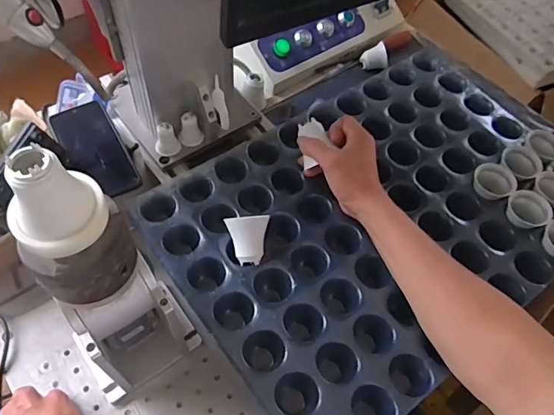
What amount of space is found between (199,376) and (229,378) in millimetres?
35

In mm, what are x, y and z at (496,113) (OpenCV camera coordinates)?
(332, -141, 704)

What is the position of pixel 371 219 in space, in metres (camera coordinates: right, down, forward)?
(0.107, 0.015, 0.515)

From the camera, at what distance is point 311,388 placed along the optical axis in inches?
17.66

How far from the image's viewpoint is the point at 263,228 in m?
0.518

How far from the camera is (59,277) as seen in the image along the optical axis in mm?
309

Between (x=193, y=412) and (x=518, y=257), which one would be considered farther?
(x=518, y=257)

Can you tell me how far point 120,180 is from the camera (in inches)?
23.42

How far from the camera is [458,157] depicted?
641 mm

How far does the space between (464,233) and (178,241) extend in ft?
1.162

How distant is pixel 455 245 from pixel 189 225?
0.326 metres

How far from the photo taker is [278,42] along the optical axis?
2.502ft

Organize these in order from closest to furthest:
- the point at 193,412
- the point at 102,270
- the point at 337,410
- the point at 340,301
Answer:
1. the point at 102,270
2. the point at 337,410
3. the point at 193,412
4. the point at 340,301

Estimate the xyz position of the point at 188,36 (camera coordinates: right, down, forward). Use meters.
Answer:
(-0.106, -0.203, 0.537)

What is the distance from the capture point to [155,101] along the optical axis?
570 mm

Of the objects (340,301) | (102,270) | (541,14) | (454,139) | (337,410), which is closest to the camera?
(102,270)

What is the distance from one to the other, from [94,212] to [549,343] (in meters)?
0.413

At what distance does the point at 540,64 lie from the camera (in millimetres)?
1520

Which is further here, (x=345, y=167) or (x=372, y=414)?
(x=345, y=167)

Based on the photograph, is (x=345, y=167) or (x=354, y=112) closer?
(x=345, y=167)

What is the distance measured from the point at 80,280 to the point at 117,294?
0.067 meters

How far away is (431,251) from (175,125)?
0.369 m

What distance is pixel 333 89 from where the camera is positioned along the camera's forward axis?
824 millimetres
